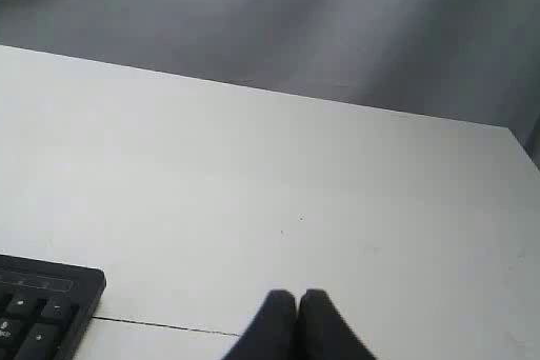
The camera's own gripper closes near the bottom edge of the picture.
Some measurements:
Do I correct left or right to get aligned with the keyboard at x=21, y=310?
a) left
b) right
a) left
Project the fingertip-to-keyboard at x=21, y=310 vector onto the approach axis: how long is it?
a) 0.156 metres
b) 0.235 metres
a) 0.156 metres
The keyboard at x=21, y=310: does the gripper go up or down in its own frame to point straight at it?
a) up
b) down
b) down
